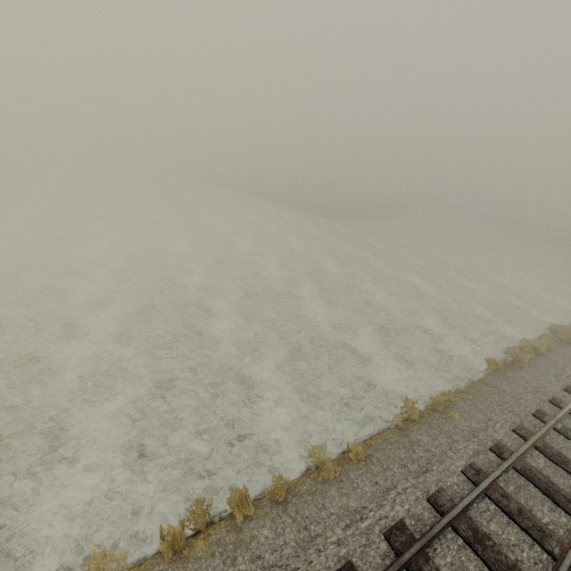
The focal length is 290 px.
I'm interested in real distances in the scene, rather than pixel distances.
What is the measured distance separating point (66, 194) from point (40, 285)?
24.1 meters

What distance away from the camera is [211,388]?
9.47 metres

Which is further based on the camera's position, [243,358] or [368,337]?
[368,337]

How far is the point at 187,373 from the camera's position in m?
9.95

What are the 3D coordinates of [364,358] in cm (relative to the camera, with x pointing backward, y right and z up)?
(-1212, 335, -309)

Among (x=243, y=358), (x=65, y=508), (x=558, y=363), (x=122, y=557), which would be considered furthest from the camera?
(x=558, y=363)

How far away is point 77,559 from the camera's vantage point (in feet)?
17.6

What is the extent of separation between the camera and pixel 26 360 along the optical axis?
9578 millimetres

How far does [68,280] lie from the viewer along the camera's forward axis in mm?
14727

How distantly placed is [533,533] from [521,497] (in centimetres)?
83

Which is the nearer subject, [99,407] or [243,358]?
[99,407]

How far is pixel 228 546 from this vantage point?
5207mm

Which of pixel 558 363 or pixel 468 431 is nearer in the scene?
pixel 468 431

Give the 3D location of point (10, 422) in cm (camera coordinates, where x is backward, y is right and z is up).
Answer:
(-761, -734, -365)

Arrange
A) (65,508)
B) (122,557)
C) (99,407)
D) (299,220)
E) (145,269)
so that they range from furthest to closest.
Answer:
1. (299,220)
2. (145,269)
3. (99,407)
4. (65,508)
5. (122,557)

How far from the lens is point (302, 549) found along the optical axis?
5.30 metres

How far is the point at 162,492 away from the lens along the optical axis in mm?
6535

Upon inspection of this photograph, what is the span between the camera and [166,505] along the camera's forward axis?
20.7ft

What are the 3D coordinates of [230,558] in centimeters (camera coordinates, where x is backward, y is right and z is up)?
(-504, -97, -481)

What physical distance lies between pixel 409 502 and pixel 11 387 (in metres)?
11.3
